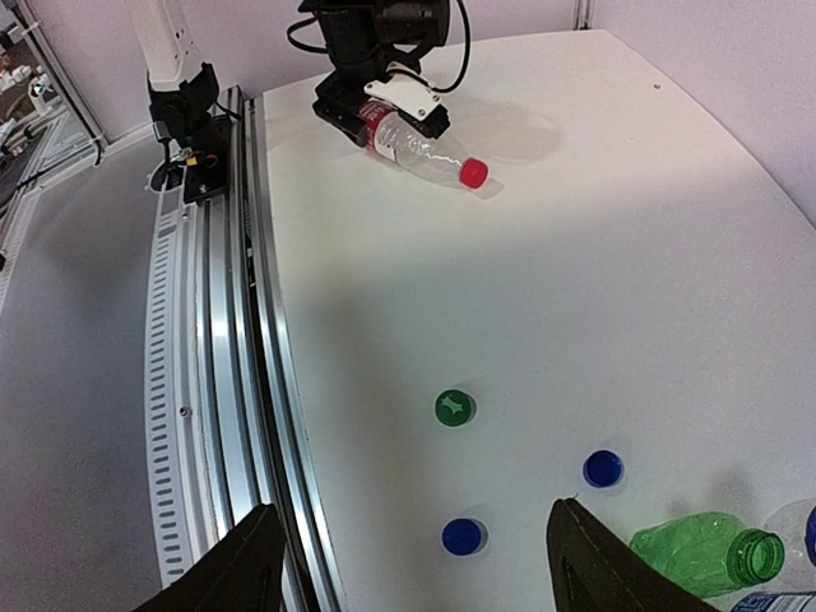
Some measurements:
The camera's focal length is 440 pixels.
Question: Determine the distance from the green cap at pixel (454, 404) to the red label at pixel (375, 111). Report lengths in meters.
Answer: 0.314

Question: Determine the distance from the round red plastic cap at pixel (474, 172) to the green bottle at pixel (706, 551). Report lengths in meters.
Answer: 0.418

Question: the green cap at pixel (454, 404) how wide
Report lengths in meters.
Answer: 0.033

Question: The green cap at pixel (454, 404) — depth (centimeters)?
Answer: 34.9

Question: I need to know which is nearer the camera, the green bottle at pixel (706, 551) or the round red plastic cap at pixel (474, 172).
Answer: green bottle

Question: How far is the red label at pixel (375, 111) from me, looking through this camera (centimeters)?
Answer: 44.1

